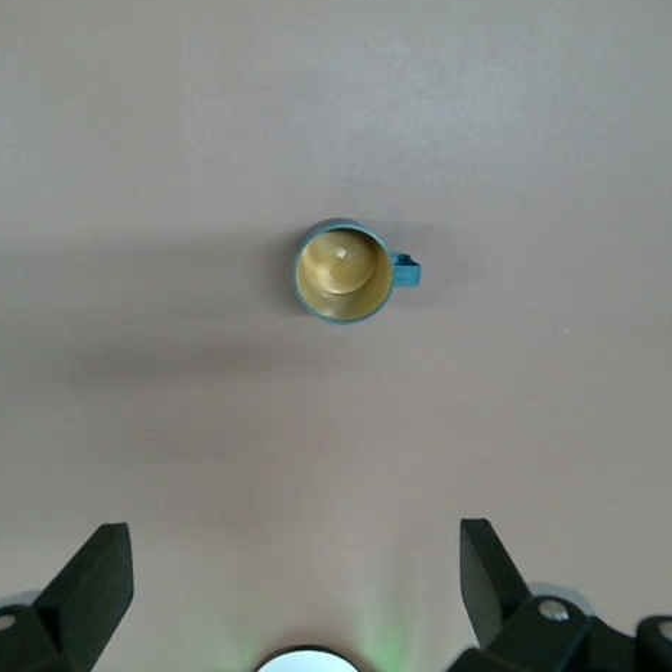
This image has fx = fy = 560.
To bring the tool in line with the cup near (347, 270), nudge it right.
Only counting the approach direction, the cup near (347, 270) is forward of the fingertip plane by thirty-eight centimetres.
